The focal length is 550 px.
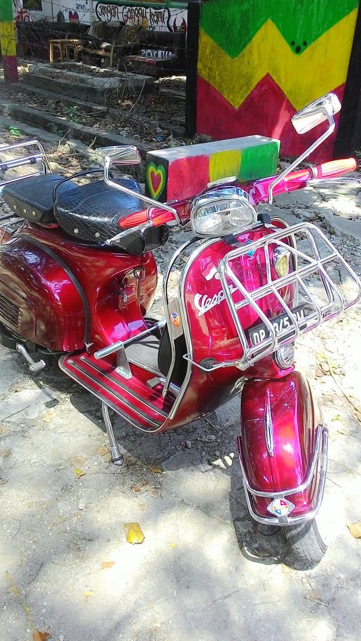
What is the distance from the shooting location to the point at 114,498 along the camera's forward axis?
92.1 inches

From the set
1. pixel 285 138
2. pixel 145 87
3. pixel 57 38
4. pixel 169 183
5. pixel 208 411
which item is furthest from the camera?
pixel 57 38

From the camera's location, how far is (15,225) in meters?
3.16

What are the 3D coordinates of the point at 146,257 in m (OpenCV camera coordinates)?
(-0.16, -0.30, 2.68)

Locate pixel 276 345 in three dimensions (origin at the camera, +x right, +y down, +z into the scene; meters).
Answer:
(0.31, 0.08, 1.79)

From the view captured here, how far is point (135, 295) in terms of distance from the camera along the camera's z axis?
285 cm

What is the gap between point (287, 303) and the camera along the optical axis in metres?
2.15

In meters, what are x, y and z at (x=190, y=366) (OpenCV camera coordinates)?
(0.04, 0.17, 2.01)

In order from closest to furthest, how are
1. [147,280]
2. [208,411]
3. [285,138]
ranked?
[208,411], [147,280], [285,138]

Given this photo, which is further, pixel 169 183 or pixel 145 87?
pixel 145 87

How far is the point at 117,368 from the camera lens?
2630 millimetres

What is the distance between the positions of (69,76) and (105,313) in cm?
768

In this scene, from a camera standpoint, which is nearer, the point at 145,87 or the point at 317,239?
the point at 317,239

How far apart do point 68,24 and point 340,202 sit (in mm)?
10881

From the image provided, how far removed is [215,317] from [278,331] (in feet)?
0.75

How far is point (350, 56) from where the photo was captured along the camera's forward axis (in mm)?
5400

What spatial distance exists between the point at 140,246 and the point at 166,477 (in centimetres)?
101

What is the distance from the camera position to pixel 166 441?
2637 millimetres

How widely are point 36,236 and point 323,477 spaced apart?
1743 mm

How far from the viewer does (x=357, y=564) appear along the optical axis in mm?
2116

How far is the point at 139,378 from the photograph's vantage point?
2.61 m

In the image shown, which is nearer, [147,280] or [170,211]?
[170,211]

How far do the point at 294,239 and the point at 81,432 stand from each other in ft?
4.47
